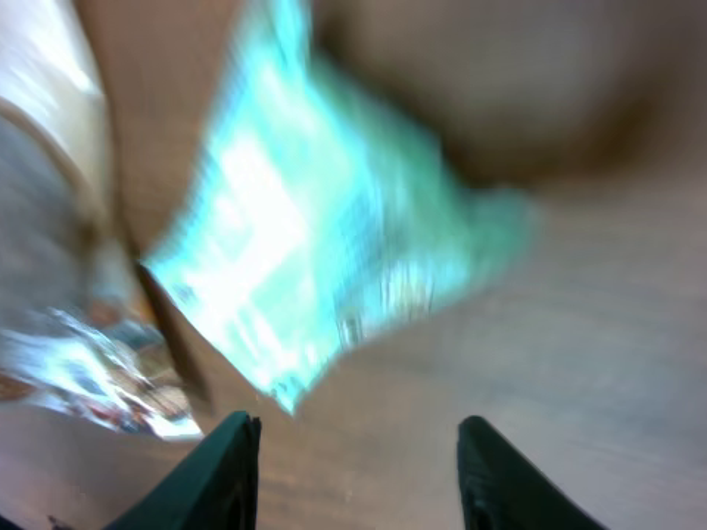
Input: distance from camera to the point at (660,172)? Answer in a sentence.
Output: In this image, the depth of the point at (660,172) is roughly 10.3 cm.
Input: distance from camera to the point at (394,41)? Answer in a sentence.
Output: In this image, the depth of the point at (394,41) is roughly 11.8 cm.
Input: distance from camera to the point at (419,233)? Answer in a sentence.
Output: In this image, the depth of the point at (419,233) is roughly 10.9 cm.
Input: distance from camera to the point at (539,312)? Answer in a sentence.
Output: In this image, the depth of the point at (539,312) is roughly 13.2 cm.
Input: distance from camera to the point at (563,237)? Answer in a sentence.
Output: In this image, the depth of the point at (563,237) is roughly 12.0 cm.
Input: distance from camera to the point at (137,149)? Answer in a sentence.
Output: In this image, the depth of the point at (137,149) is roughly 17.7 cm.
